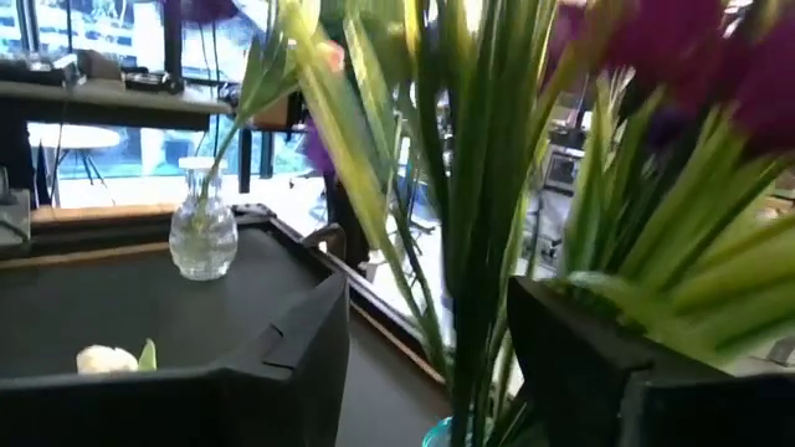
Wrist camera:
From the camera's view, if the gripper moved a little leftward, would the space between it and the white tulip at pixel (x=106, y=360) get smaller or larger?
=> smaller
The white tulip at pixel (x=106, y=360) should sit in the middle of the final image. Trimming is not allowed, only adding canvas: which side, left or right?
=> left
